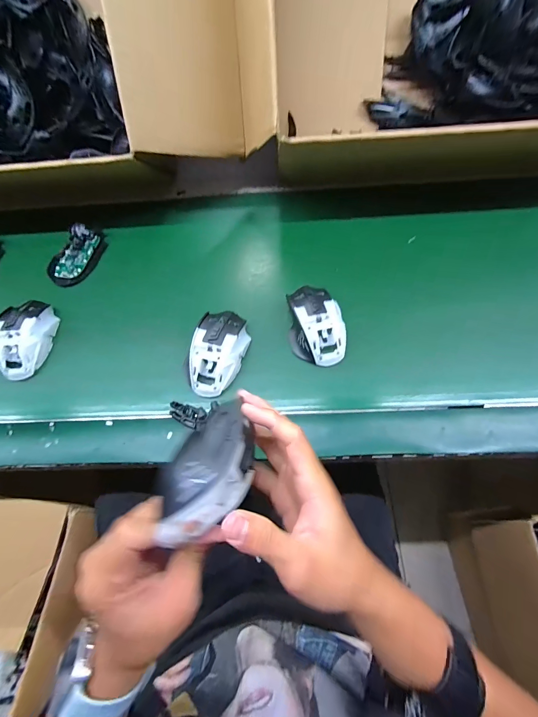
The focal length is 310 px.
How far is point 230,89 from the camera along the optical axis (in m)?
0.45

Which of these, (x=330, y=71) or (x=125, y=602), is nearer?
(x=125, y=602)

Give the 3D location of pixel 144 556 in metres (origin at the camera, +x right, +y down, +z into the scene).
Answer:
(-0.088, 0.141, 0.219)

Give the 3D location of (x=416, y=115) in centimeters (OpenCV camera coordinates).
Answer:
(24.8, -41.1, 51.8)

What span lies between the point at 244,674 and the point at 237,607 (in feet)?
0.25

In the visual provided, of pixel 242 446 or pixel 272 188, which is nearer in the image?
pixel 242 446

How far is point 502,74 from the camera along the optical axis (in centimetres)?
41.3

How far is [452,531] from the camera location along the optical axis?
2.736ft

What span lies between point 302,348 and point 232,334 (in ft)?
0.30

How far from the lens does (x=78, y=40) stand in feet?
1.56

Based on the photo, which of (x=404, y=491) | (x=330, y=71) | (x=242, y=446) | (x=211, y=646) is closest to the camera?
(x=242, y=446)

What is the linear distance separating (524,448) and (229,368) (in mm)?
342

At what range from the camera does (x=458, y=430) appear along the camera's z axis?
346 mm

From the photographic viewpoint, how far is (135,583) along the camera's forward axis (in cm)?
20.7

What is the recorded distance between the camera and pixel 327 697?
255mm

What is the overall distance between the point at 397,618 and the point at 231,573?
0.27 meters

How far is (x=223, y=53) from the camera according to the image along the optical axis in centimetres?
42.9

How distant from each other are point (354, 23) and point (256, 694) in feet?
2.96

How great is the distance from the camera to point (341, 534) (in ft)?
0.71

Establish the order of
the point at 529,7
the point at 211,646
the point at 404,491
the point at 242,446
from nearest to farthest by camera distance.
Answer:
the point at 242,446 → the point at 211,646 → the point at 529,7 → the point at 404,491

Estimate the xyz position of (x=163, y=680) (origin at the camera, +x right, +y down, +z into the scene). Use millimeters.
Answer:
(-114, 348, 332)

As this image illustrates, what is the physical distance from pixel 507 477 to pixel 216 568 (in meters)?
0.86

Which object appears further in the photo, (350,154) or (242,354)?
(350,154)
